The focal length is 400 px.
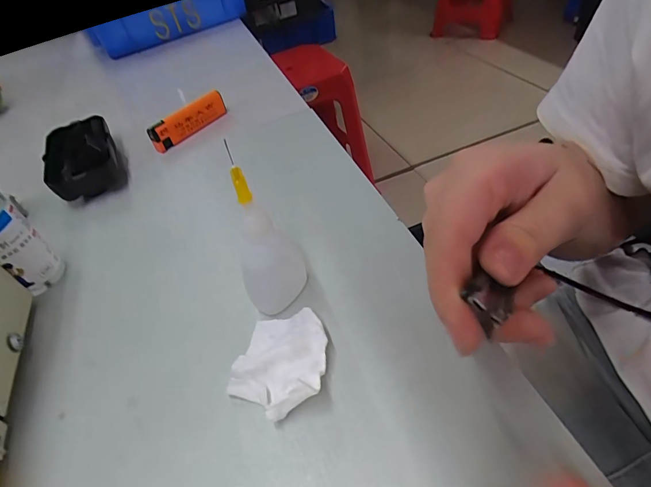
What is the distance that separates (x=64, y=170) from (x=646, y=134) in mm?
409

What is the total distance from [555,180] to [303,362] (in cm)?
13.5

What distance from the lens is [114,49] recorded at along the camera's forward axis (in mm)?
557

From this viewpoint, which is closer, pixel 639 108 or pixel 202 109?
pixel 639 108

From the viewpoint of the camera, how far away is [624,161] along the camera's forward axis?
0.876ft

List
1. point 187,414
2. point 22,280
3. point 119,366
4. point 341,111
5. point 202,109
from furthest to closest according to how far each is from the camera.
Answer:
point 341,111 > point 202,109 > point 22,280 > point 119,366 > point 187,414

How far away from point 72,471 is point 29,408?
0.154ft

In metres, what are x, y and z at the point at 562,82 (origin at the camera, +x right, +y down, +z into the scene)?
(0.183, -0.125, 0.307)

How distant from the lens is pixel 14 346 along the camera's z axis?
0.707 ft

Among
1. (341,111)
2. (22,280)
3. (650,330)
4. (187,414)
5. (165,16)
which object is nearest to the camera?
(187,414)

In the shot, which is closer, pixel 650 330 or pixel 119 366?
pixel 119 366

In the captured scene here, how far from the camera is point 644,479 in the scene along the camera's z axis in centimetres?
27.0

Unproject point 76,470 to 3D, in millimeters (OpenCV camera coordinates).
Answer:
(-111, 101, 176)

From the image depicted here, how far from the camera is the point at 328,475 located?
0.162 meters

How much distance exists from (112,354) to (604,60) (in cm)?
35.1

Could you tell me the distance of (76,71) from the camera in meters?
0.610

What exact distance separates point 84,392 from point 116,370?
0.055 ft

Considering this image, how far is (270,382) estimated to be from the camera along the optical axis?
0.186m

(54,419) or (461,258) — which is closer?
(461,258)

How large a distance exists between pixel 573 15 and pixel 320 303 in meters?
2.597

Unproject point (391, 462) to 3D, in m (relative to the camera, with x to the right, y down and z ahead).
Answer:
(0.027, 0.090, 0.162)

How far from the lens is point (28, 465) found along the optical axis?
0.590 feet

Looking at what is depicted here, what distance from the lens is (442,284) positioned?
5.14 inches
